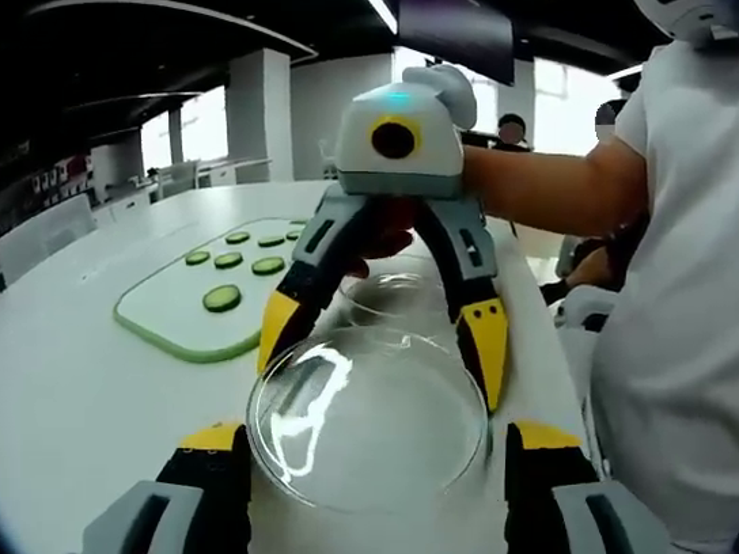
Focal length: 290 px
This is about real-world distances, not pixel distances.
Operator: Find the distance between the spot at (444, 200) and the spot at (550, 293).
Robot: around 883 mm
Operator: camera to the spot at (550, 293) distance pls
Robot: around 834 mm
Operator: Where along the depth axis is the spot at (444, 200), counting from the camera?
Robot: around 165 mm
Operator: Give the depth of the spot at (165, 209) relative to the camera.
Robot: around 671 mm
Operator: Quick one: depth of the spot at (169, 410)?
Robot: around 118 mm
